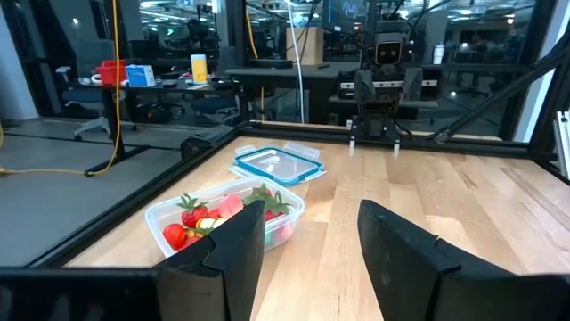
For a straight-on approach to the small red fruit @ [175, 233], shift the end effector 136 mm left and 126 mm down.
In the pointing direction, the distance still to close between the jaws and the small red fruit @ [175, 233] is 176 mm.
